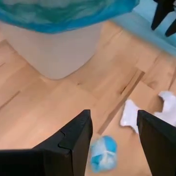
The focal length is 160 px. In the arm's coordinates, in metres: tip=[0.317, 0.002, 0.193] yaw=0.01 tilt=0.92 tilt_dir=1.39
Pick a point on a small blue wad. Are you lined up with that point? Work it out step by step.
Small blue wad: at (103, 151)
Going straight down, the gripper lands at: (80, 158)
Offset right in the image ≈ 0.033 m
Offset up in the image ≈ 0.008 m
Image right, in the arm's axes = (cos(yaw), sin(yaw)) = (cos(0.01), sin(0.01)) = (1.000, 0.010)
Image up, in the arm's axes = (-sin(yaw), cos(yaw)) = (-0.010, 1.000)
Move = offset right · image right + offset up · image up = 0.033 · (1.000, 0.010) + 0.008 · (-0.010, 1.000) = (0.033, 0.008) m
New position = tip + move = (0.317, 0.002) + (0.033, 0.008) = (0.350, 0.010) m
Length of the move = √(0.033² + 0.008²) = 0.034 m
Lined up (within 0.02 m)? 0.034 ≥ 0.02, so no
